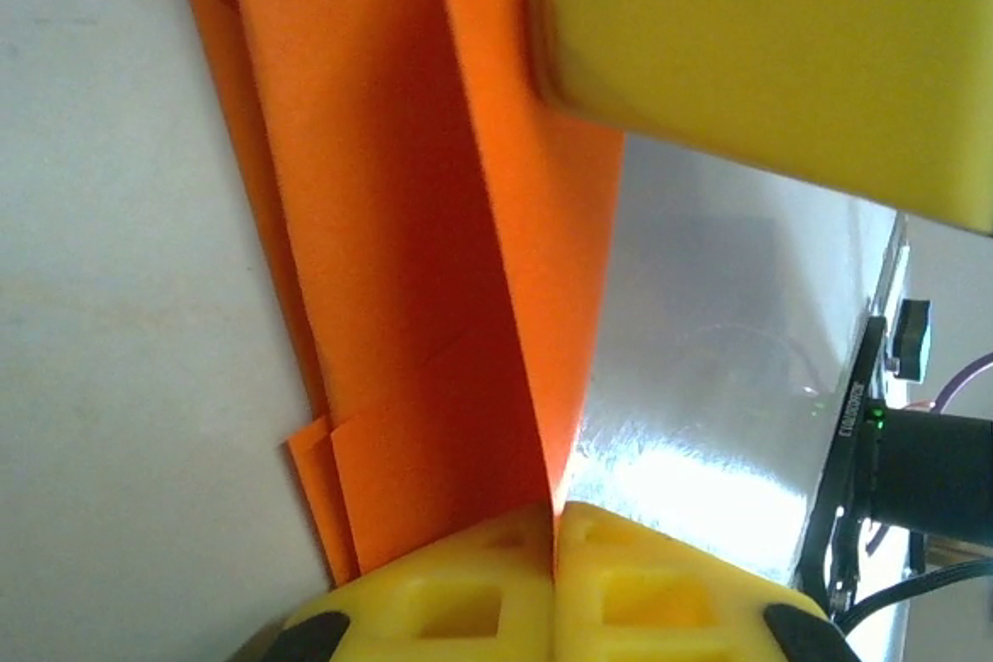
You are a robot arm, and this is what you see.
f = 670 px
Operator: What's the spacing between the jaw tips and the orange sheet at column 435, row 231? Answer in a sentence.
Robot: The gap between the jaw tips and the orange sheet at column 435, row 231 is about 2 in.
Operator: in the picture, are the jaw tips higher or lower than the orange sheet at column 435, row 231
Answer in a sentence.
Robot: In the picture, the jaw tips appear lower than the orange sheet at column 435, row 231.
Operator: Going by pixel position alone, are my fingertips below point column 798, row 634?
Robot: No.
